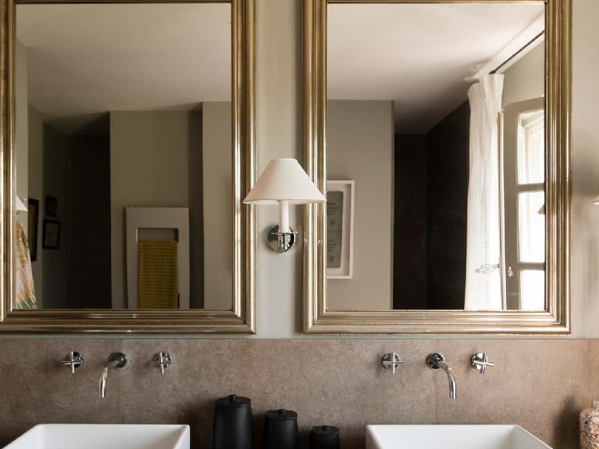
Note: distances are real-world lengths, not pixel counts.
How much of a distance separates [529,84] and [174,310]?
134 centimetres

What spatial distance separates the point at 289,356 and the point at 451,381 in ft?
1.62

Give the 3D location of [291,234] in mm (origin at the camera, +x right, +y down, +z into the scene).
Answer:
(-25, 32, 1933)

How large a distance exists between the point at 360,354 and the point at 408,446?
0.30 meters

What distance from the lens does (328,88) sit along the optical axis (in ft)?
6.42

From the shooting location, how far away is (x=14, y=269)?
1.92 metres

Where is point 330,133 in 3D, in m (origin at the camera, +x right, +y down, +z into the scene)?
(0.10, -0.29, 1.96)

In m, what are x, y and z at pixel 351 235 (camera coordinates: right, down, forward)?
(0.16, 0.04, 1.96)

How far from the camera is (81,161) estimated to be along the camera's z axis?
1938 mm

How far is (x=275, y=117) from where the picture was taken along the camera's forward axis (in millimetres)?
1960

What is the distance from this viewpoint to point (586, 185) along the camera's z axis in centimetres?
201

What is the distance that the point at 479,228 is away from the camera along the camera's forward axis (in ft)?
6.51

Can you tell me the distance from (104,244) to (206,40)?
2.38 ft

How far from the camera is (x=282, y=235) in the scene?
191 centimetres

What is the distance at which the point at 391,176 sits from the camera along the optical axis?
198cm

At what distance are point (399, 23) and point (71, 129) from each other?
110 centimetres

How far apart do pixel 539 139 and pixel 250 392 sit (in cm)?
123

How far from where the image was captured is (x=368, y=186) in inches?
77.4
